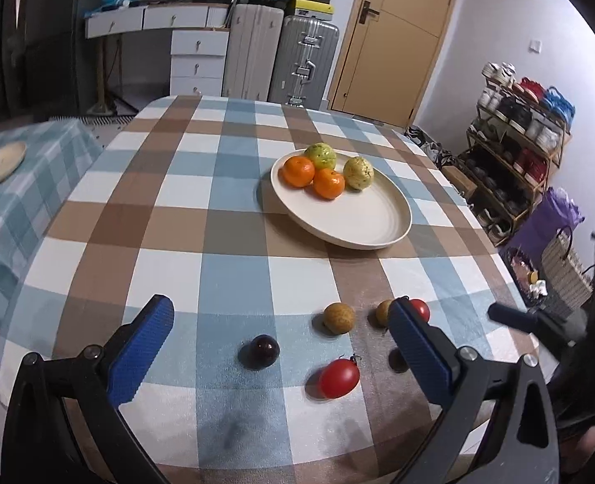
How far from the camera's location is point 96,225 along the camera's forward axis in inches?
10.30

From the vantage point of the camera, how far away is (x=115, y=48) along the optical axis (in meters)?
1.367

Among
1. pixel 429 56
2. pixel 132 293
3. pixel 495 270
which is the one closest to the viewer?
pixel 132 293

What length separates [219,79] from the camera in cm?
143.3

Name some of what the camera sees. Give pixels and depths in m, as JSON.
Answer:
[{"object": "tomato", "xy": [339, 378], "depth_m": 0.202}, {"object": "dark plum", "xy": [265, 350], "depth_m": 0.207}, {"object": "tablecloth", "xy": [224, 220], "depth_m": 0.328}, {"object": "door", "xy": [395, 32], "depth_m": 1.810}, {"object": "plate", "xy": [375, 220], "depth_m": 0.398}, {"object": "silver suitcase", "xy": [306, 65], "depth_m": 1.447}]

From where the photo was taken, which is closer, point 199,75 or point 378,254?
point 378,254

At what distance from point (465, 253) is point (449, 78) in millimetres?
2807

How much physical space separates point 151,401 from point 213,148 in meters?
0.419

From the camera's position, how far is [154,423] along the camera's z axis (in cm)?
15.5

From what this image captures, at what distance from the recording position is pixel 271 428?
0.183m

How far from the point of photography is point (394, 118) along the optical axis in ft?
8.497

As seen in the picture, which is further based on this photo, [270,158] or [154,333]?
[270,158]

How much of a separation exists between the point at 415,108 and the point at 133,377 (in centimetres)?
326.7

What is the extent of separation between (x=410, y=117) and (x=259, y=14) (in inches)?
85.82

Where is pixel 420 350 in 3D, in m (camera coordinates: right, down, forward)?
(0.046, 0.041, 0.082)

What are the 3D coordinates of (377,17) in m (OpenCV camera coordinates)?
(0.829, -2.129, 1.680)

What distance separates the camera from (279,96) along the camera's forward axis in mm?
1588

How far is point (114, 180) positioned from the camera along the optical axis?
0.321 metres
